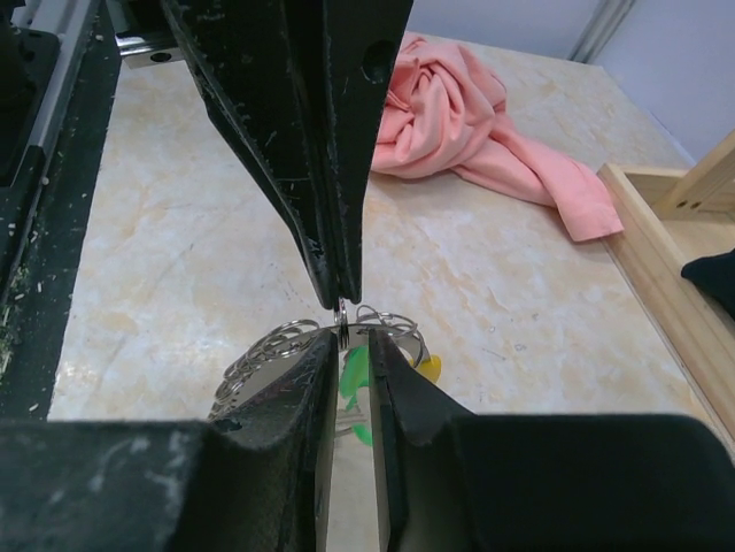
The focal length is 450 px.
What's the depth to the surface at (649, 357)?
The depth is 38 cm.
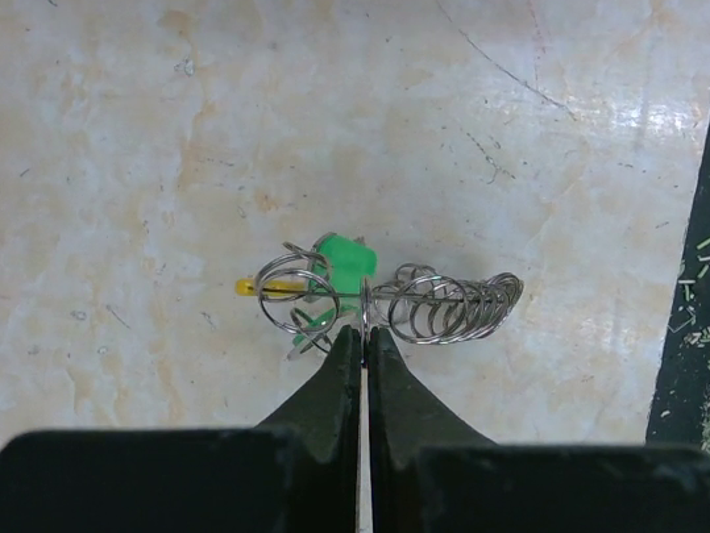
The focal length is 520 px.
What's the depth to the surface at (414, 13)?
The depth is 26 cm.
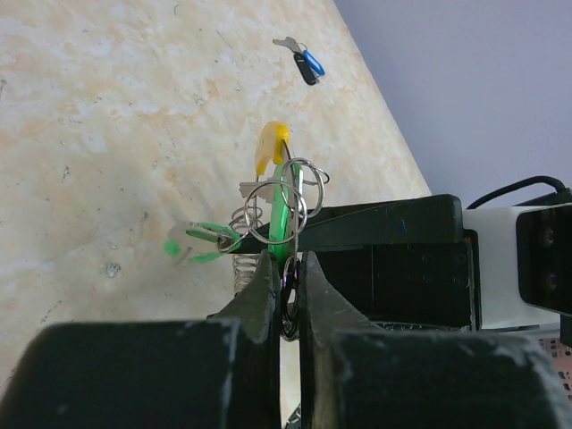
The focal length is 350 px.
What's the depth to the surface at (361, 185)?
The depth is 48 cm.
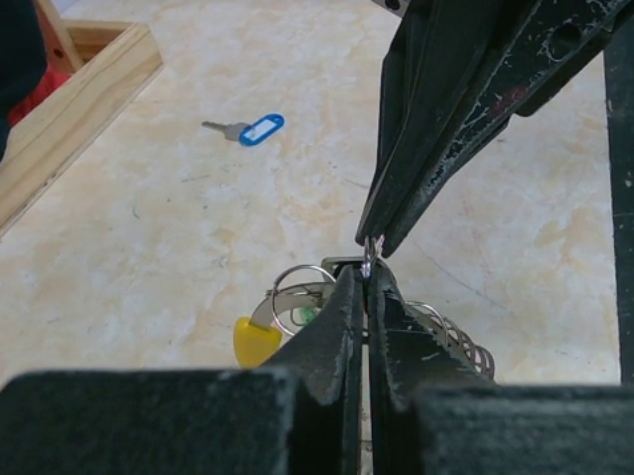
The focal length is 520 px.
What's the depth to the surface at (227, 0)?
The depth is 69 cm.
